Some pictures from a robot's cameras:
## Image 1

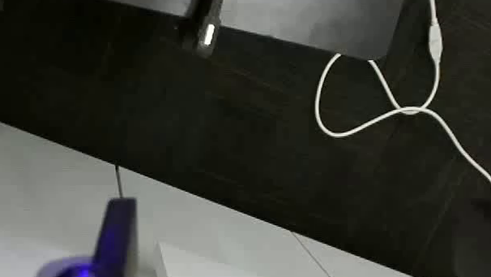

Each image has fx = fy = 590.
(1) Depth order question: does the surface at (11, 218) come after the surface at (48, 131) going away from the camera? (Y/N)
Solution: N
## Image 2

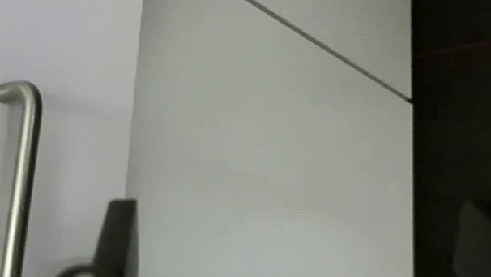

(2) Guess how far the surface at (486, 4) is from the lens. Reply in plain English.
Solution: Close to 0.83 m.
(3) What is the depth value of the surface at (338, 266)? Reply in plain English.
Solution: Maybe 0.60 m.
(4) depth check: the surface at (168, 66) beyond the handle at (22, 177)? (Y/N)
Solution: Y
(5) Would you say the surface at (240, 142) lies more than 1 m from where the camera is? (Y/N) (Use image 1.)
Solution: Y
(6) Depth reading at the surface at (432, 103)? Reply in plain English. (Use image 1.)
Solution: The surface at (432, 103) sits about 1.45 m away.
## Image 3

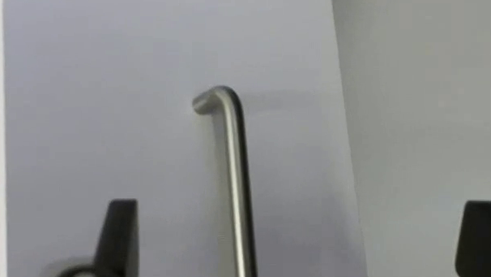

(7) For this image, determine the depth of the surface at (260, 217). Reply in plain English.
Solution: That's 0.24 m.
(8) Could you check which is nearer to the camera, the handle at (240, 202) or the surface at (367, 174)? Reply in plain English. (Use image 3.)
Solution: The handle at (240, 202) is closest.
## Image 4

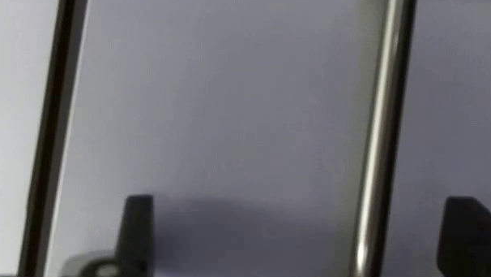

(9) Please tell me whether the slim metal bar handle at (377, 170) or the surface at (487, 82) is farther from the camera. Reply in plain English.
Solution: The surface at (487, 82).
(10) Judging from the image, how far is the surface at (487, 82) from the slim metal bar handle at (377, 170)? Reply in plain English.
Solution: Estimated: 0.06 m.
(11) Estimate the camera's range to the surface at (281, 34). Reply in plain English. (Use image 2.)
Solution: Somewhere near 0.56 m.
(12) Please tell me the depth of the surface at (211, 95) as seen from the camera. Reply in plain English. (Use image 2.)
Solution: Roughly 0.46 m from the viewpoint.
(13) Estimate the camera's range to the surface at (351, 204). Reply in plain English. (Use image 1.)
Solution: Roughly 1.46 m.
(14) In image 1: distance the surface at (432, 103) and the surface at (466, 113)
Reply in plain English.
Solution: My estimate is 0.09 m.
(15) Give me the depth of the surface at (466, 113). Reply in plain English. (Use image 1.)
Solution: 1.48 m or so.
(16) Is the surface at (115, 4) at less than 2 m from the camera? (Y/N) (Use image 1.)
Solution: Y
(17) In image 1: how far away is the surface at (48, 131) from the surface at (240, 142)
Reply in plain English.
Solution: Roughly 0.42 m.
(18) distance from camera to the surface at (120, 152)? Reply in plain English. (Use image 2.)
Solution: Its depth is about 0.29 m.
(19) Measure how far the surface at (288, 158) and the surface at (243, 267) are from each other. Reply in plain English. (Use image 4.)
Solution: I'd say 0.03 m.
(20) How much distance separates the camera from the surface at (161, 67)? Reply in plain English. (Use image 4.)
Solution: Estimated at 0.16 m.
